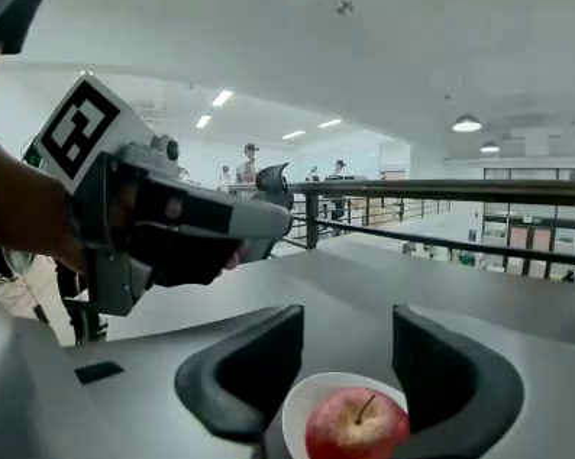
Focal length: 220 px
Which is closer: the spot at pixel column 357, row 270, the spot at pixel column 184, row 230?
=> The spot at pixel column 184, row 230
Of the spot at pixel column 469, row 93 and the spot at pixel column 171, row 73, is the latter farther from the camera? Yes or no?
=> No
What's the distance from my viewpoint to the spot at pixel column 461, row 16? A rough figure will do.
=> Approximately 5 feet
